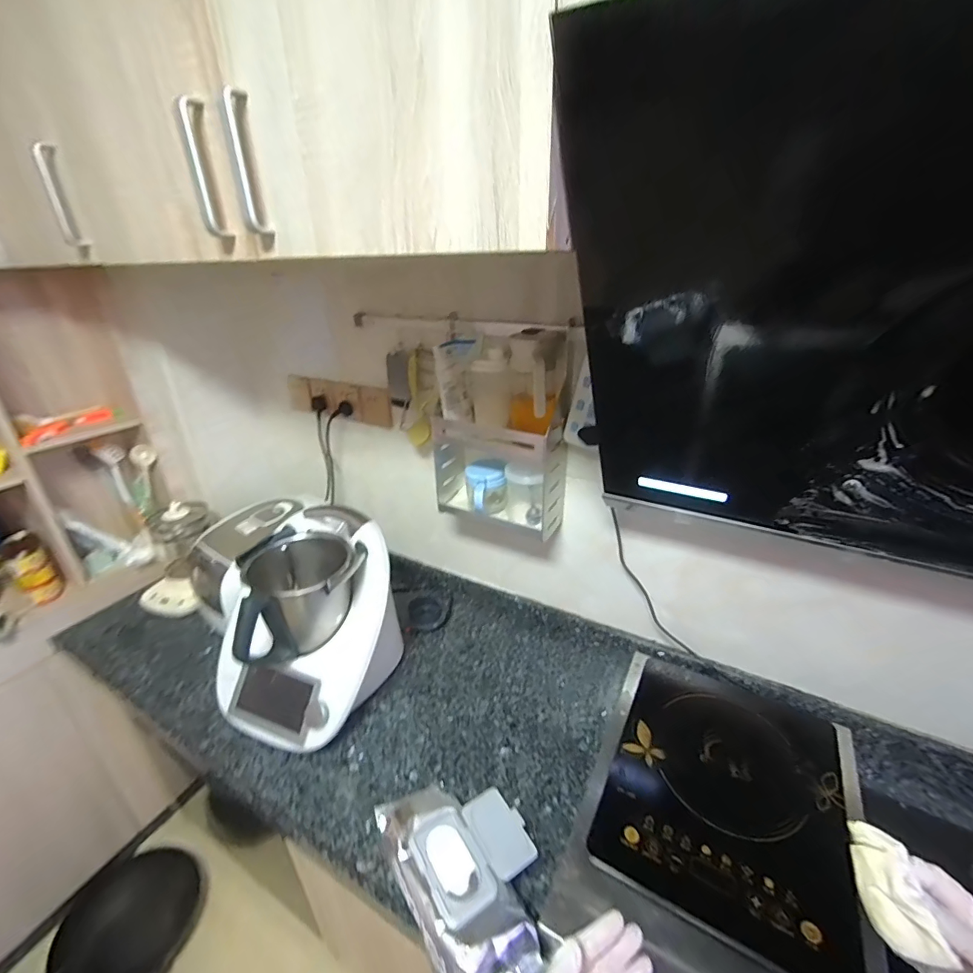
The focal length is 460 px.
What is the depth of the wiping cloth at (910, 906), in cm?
34.7
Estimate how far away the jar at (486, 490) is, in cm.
89.9
